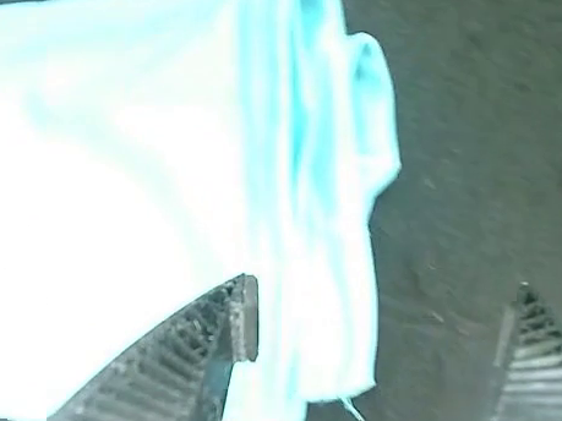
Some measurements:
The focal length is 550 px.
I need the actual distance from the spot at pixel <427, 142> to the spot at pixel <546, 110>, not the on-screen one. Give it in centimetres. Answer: 4.2
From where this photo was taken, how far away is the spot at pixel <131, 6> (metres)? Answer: 0.215
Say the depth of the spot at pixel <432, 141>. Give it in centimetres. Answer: 20.3
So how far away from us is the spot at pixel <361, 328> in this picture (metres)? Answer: 0.199
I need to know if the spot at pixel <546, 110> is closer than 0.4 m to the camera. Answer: Yes.
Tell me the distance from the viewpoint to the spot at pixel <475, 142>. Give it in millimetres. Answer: 201
